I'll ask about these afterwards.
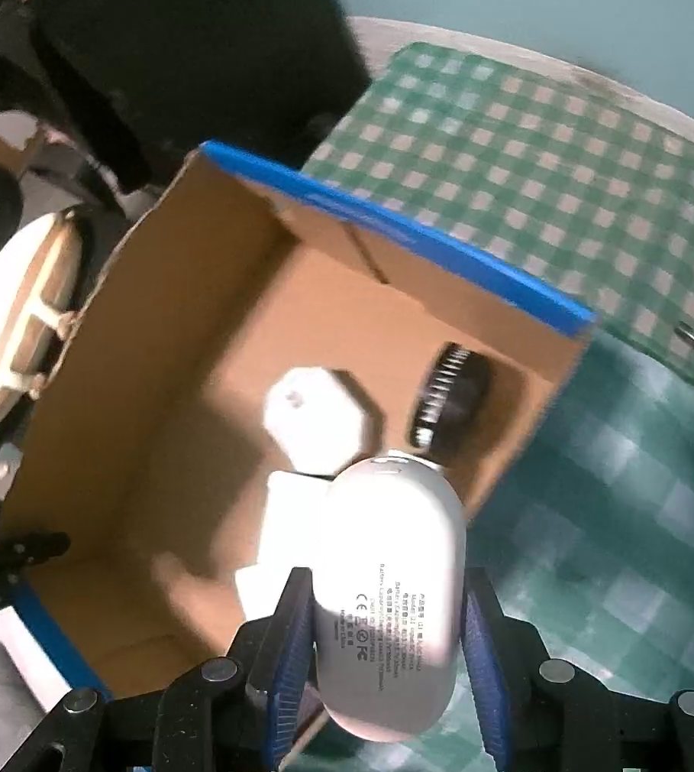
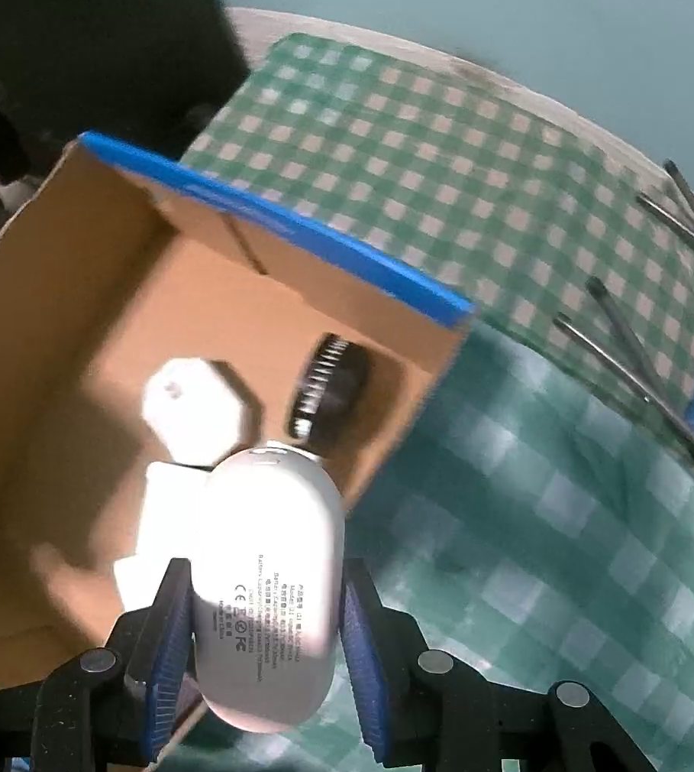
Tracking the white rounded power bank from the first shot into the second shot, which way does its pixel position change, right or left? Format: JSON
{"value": "left"}
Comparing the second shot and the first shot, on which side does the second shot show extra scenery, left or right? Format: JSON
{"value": "right"}
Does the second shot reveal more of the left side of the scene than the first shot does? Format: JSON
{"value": "no"}
